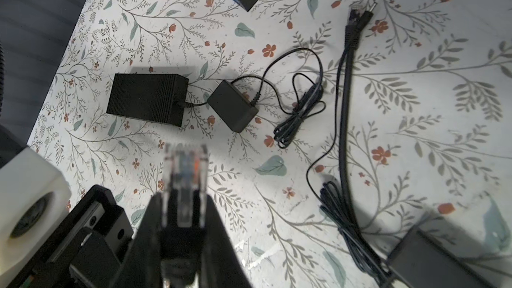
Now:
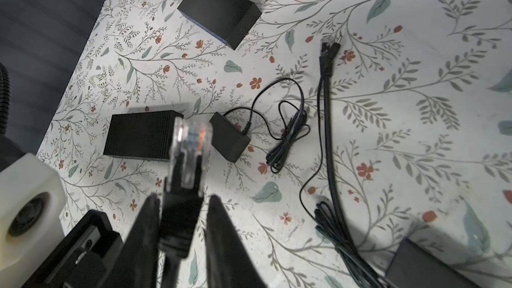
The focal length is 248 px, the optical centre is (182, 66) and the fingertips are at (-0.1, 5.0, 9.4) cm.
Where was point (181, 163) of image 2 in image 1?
[175, 199]
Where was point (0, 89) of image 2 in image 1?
out of view
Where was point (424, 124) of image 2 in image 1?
[459, 111]
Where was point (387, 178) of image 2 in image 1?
[404, 165]
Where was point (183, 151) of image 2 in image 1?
[176, 187]
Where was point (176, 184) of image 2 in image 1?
[172, 220]
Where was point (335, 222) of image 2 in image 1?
[341, 204]
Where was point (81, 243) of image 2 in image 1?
[86, 220]
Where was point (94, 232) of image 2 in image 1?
[99, 208]
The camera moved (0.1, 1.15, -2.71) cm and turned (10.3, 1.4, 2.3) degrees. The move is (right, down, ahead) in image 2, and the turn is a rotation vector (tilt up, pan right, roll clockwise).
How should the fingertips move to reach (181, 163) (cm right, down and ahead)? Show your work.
Same point in image 1: (175, 199)
Lens distortion: small
Corrected for the turn = (175, 199) rotated by (-10.3, -1.4, -2.3) degrees = (175, 264)
Disparity in y = 264 - 163 = 101 px
Pixels from centre = 264 - 66 = 198 px
Depth = (focal length * move down - pixels from centre * move ahead) / disparity = (248 * 1.15 - 198 * (-2.71)) / 101 = (285.2 - (-536.58)) / 101 = 821.78 / 101 = 8.1 cm
Right of the camera ≈ -0.1 cm
Down from the camera ≈ 3.0 cm
From the fingertips = (right, down, depth) - fingertips = (-0.1, 3.0, 8.1) - (-0.1, 5.0, 9.4) = (0.0, -2.0, -1.3) cm
Between the fingers? no
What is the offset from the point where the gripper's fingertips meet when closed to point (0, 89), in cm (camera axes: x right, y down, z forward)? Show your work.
Same point in image 1: out of view, so can't triangulate
Depth by eye ≈ 16.7 cm
Right of the camera ≈ -12.3 cm
Down from the camera ≈ 1.4 cm
From the fingertips = (right, down, depth) - fingertips = (-12.3, 1.4, 16.7) - (-0.1, 5.0, 9.4) = (-12.2, -3.6, 7.3) cm
Between the fingers? no
